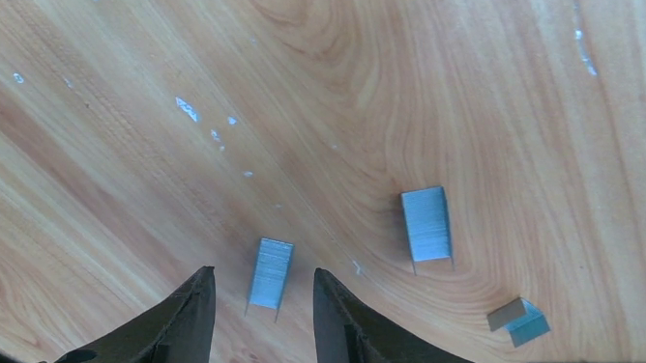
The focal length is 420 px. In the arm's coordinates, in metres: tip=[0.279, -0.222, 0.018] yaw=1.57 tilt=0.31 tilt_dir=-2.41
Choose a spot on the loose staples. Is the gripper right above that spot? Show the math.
Loose staples: at (273, 273)
Where the gripper would land: (267, 266)
Gap right in the image ≈ 0.002 m
Gap up in the image ≈ -0.003 m
Image right, in the arm's axes = (cos(yaw), sin(yaw)) = (cos(1.57), sin(1.57)) = (0.001, 1.000)
Image up, in the arm's axes = (-sin(yaw), cos(yaw)) = (-1.000, 0.001)
Move = gap right × image right + gap up × image up = 0.002 × (0.001, 1.000) + (-0.003) × (-1.000, 0.001) = (0.003, 0.002) m
Target = tip + move = (0.279, -0.222) + (0.003, 0.002) = (0.282, -0.220) m
Length of the move = √(0.003² + 0.002²) = 0.004 m
Lined up (within 0.02 m)? 0.004 < 0.02, so yes
